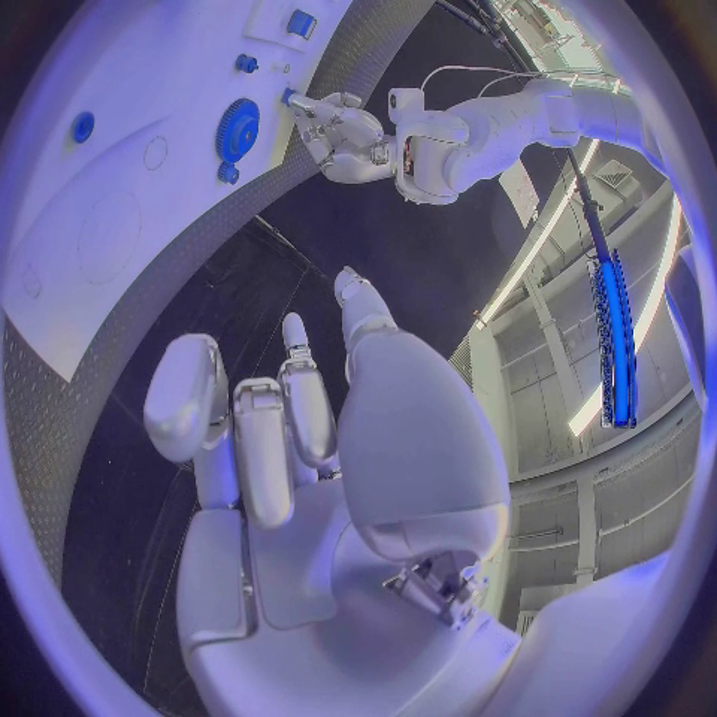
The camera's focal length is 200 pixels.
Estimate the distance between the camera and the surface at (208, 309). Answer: 651 mm.
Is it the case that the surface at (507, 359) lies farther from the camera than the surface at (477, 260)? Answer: Yes.
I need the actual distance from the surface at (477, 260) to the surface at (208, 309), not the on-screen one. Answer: 1273 mm.
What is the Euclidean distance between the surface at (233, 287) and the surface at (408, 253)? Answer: 809 mm.
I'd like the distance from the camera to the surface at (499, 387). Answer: 2265 mm.
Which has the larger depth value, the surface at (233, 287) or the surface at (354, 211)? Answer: The surface at (354, 211).
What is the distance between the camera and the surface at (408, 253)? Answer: 925 mm.
